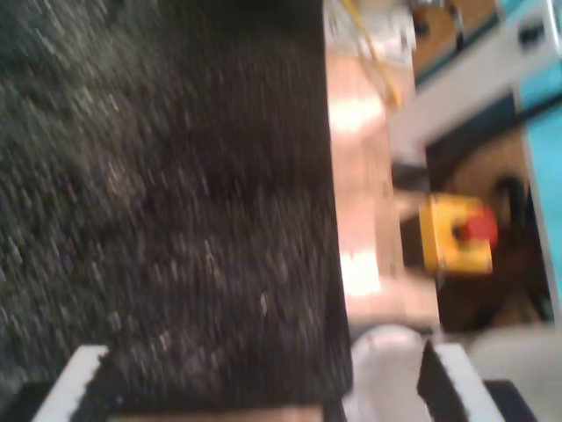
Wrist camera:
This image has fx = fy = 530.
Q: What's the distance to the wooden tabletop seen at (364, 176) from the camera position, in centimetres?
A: 59.4 cm or so.
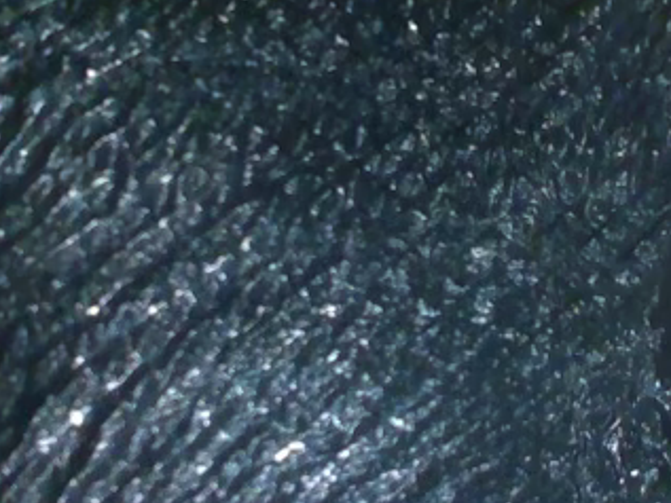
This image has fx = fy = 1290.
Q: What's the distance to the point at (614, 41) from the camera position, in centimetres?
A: 32.9 cm or so.
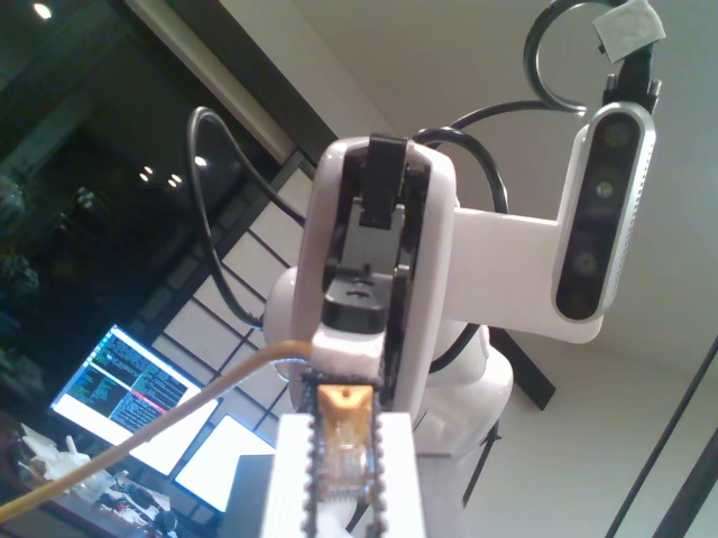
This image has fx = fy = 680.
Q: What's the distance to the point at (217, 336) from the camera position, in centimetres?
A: 267.9 cm or so.
